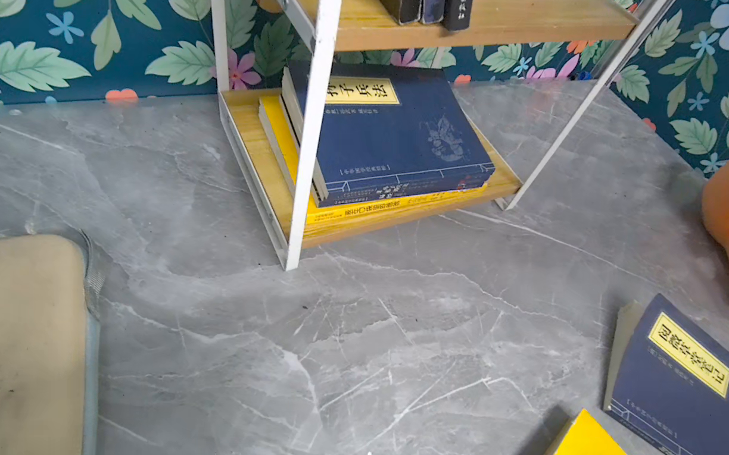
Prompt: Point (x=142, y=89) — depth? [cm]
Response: Approx. 46.9 cm

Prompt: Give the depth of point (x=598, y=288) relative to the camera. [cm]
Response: Approx. 46.0 cm

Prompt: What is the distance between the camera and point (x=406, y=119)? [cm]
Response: Approx. 40.4 cm

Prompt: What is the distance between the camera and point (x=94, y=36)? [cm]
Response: Approx. 41.5 cm

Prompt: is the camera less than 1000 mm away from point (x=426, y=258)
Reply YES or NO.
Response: YES

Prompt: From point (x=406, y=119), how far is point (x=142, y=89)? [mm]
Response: Approx. 311 mm

